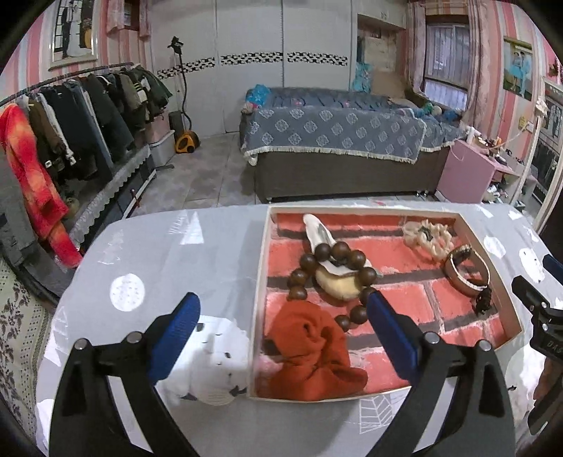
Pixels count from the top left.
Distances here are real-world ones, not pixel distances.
distance from the spot at pixel (397, 286) to the spot at pixel (307, 217) is roughly 5.8 inches
The z-distance from the camera to the spot at pixel (266, 322) is 8.1 inches.
The spot at pixel (309, 64) has a depth from the camera of 96.1 inches.
Between the spot at pixel (126, 107) and the spot at pixel (397, 286), the one closer to the camera is the spot at pixel (397, 286).
The image puts the spot at pixel (276, 182) at a depth of 59.4 inches.
The spot at pixel (176, 154) lies at roughly 101.7 inches from the camera.
Straight-line distance, the spot at pixel (309, 64) to the spot at pixel (126, 107): 98.6 inches.
A string stretched from the spot at pixel (266, 322) to the spot at pixel (176, 154) would measure 117.8 inches.
